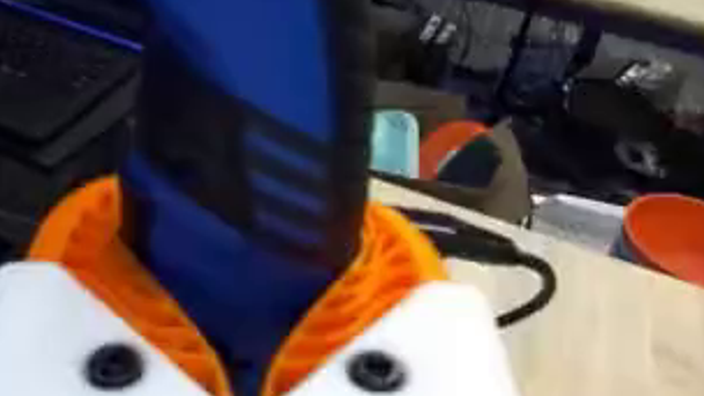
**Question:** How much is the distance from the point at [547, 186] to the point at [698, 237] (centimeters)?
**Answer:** The distance is about 133.5 cm.

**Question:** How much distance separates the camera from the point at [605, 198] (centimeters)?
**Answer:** That's 231.6 cm.

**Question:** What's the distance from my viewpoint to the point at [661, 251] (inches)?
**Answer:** Its depth is about 39.4 in.

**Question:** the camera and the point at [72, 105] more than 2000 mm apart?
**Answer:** no

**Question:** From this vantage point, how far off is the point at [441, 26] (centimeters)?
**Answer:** Close to 251.1 cm.

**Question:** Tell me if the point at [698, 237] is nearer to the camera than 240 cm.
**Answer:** yes

